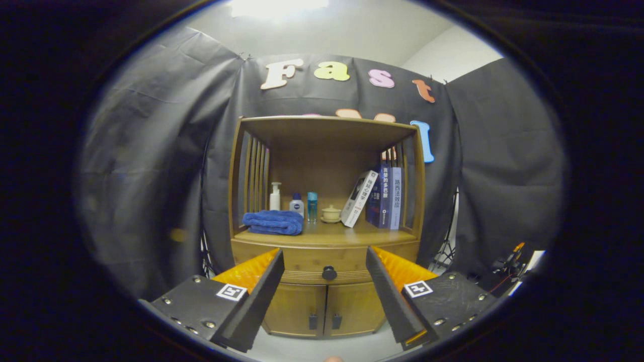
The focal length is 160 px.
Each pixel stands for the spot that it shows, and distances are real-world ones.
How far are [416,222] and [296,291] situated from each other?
42.7 centimetres

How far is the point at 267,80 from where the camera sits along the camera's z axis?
2.612 ft

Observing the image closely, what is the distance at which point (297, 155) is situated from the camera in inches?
29.89

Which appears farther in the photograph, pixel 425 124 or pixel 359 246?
pixel 425 124

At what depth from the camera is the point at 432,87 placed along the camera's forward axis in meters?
0.895

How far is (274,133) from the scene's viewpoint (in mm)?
529

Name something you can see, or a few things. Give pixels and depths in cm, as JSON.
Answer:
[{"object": "small white bottle", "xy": [297, 204], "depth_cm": 67.0}, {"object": "round dark knob", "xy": [329, 272], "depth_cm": 36.9}, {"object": "countertop", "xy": [327, 235], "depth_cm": 48.6}, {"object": "wooden cabinet", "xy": [326, 301], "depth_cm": 39.1}, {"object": "small lidded cup", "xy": [331, 212], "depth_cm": 64.7}, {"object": "folded blue towel", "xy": [274, 221], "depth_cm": 45.0}]

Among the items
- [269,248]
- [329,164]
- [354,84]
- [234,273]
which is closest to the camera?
[234,273]

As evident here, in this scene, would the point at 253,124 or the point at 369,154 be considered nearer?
the point at 253,124

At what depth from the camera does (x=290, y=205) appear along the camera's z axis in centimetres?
66.7

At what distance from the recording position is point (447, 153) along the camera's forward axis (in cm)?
85.4

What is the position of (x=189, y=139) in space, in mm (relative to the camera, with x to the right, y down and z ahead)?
(-664, -274, 562)

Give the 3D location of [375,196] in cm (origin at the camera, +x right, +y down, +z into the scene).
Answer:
(19.4, 4.1, 62.9)

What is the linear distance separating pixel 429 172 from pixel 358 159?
0.479 metres

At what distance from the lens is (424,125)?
2.847 feet

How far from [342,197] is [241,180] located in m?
0.481

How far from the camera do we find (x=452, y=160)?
874mm

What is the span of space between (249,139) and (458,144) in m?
1.313
